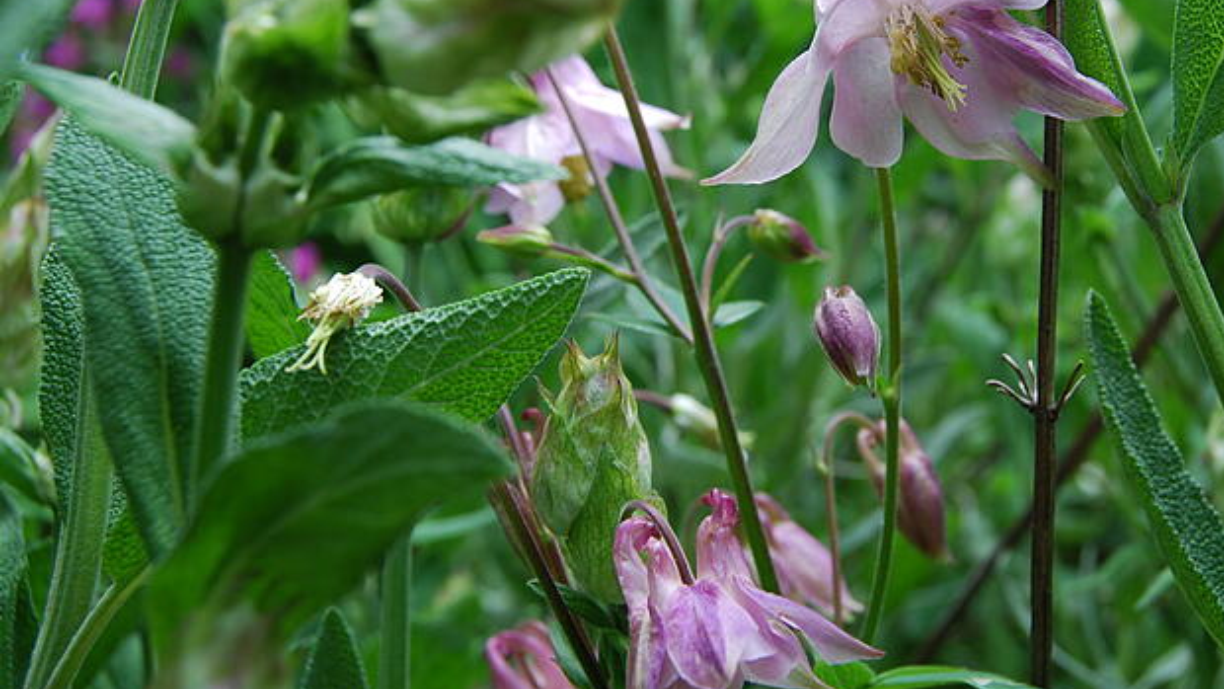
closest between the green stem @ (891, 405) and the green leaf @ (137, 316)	green leaf
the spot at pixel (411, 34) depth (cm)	22.4
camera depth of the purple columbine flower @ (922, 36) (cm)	31.6
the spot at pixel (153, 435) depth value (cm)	25.6
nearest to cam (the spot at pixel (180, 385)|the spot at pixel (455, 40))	spot at pixel (455, 40)
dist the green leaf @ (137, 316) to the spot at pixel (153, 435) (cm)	1.4
